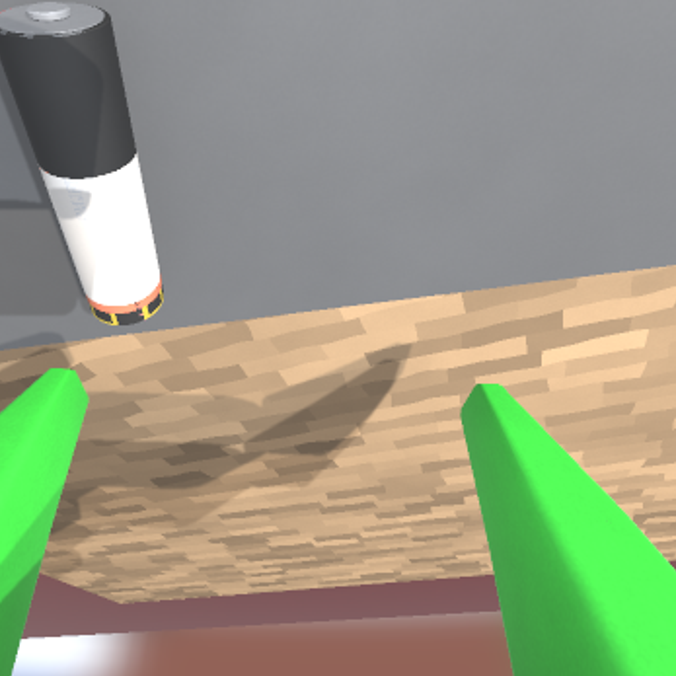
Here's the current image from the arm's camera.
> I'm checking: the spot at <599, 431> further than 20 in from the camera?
nope
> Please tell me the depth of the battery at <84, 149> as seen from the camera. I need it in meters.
about 0.072 m
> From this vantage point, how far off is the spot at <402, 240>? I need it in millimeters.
about 117 mm
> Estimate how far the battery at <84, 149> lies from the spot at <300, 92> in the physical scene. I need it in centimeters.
about 4.2 cm
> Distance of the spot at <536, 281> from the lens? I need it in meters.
about 0.132 m
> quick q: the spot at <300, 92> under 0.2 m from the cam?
yep
